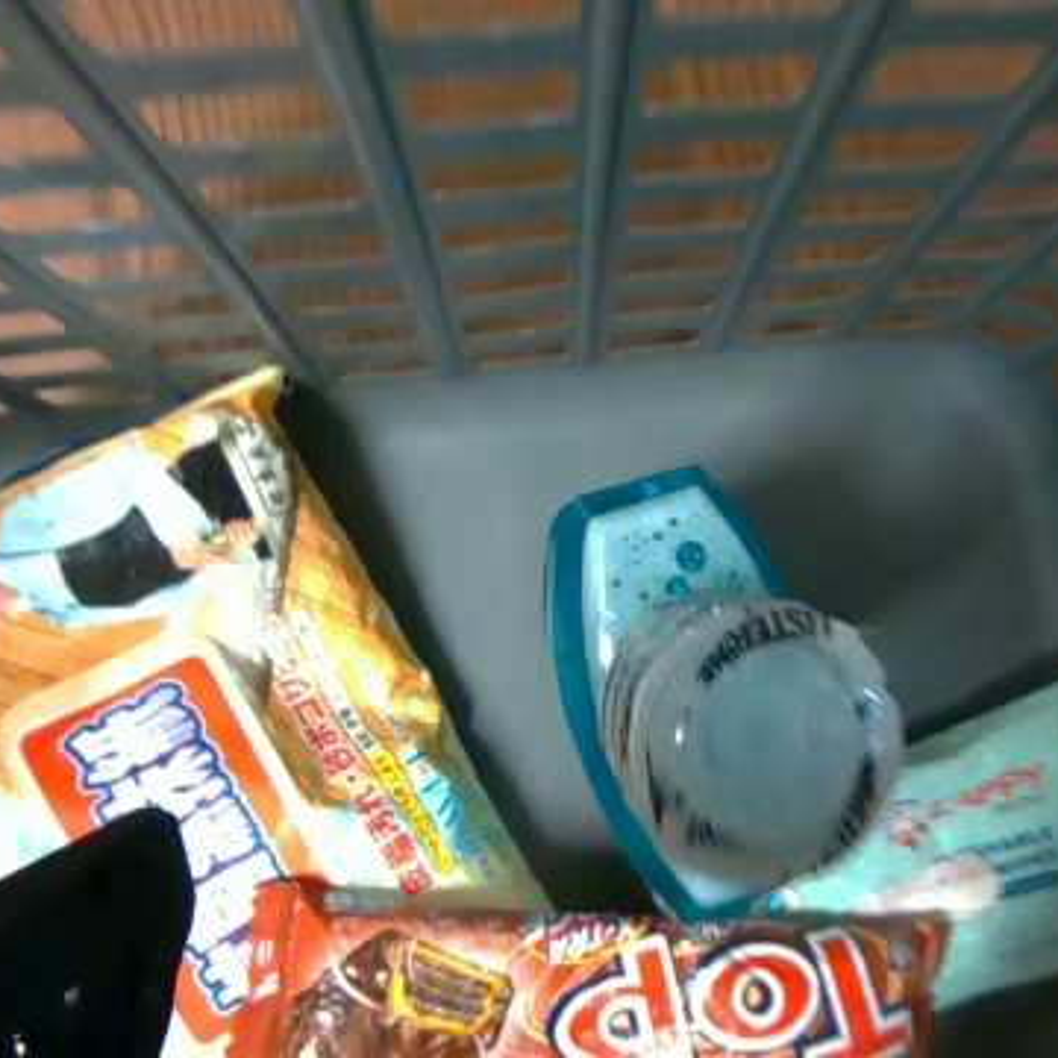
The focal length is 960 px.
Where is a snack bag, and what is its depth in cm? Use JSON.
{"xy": [121, 650], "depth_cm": 22.8}
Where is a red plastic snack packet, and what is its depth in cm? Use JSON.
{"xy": [442, 985], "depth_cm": 21.6}
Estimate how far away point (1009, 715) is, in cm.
25.9
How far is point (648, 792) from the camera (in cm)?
10.7
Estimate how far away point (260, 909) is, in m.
0.22
